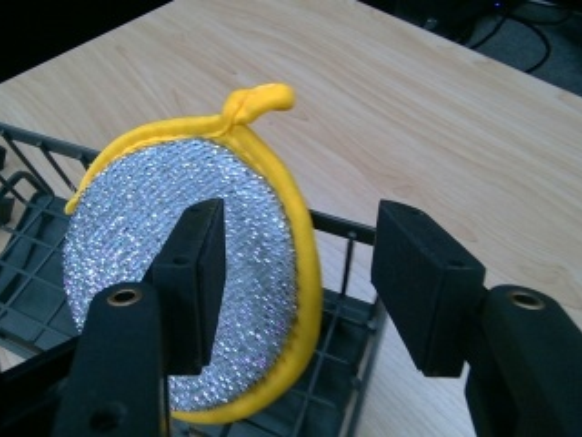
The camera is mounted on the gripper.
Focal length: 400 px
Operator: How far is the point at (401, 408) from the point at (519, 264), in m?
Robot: around 0.118 metres
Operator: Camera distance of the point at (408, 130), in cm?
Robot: around 32.5 centimetres
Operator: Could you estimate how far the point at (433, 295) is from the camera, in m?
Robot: around 0.078 metres
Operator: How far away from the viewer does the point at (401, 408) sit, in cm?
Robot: around 20.7 centimetres
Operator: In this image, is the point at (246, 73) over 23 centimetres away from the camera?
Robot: yes
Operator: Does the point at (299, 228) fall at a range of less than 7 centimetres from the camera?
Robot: no
